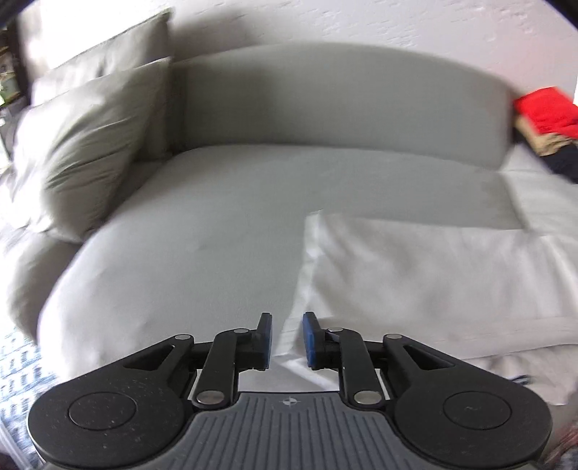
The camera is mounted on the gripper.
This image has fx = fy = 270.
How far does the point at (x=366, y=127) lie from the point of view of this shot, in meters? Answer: 0.58 m
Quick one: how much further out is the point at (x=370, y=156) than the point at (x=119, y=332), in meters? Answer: 0.28 m
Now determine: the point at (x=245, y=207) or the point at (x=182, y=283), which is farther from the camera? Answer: the point at (x=245, y=207)
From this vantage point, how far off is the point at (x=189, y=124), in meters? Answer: 0.67 m
